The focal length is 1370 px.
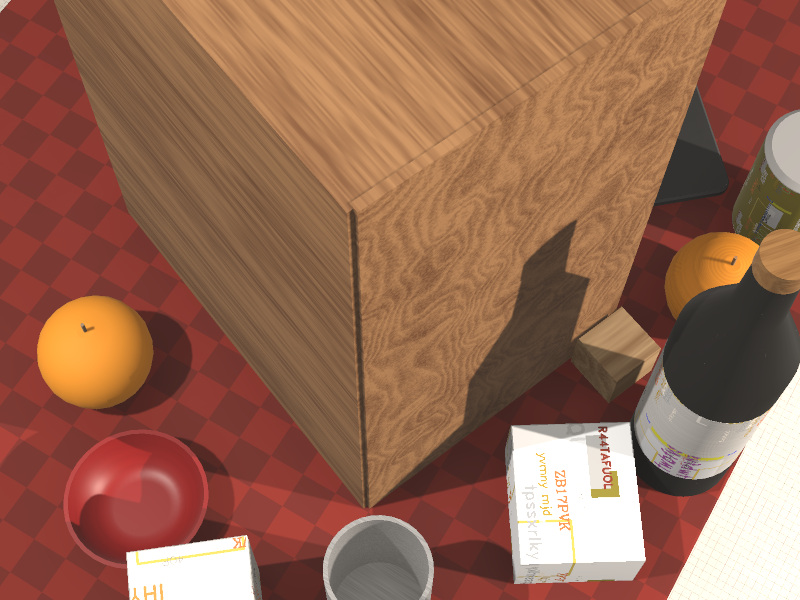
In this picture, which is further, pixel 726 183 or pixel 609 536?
pixel 726 183

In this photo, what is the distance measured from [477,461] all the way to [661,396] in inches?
6.62

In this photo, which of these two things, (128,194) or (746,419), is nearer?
(746,419)

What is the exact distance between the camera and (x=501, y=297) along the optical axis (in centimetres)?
79.5

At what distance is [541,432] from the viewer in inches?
36.74

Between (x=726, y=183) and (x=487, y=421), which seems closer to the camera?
(x=487, y=421)

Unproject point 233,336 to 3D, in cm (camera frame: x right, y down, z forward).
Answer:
(-12.1, 2.6, 99.6)

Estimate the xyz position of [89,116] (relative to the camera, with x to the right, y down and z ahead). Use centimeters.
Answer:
(-24.9, -14.7, 110.2)

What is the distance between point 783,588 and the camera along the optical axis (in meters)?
1.68

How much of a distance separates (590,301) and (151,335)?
0.33m

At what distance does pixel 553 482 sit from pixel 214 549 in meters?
0.23

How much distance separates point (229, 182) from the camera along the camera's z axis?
2.372 ft

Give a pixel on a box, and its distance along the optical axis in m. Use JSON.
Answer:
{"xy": [573, 503], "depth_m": 0.912}

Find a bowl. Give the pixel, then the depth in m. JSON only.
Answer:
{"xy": [135, 496], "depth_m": 0.964}

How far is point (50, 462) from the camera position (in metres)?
0.98

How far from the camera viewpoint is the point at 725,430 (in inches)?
33.33

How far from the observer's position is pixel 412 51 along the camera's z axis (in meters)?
0.61

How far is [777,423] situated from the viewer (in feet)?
5.81

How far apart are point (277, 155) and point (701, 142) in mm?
559
